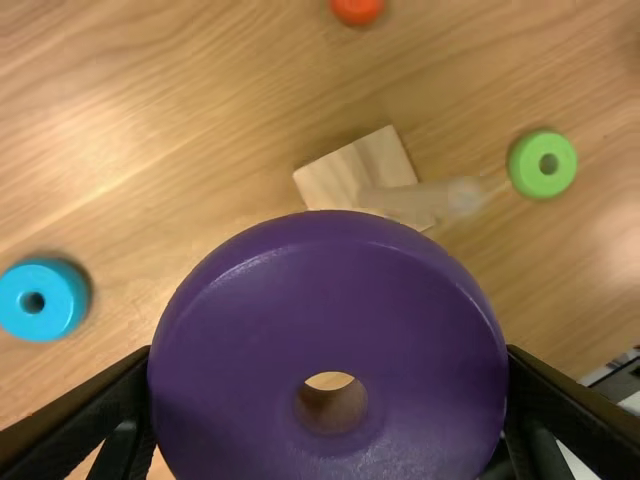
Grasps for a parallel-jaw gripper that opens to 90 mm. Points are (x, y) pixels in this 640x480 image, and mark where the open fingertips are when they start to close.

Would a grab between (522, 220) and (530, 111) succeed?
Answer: Yes

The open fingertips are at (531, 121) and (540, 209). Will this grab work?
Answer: Yes

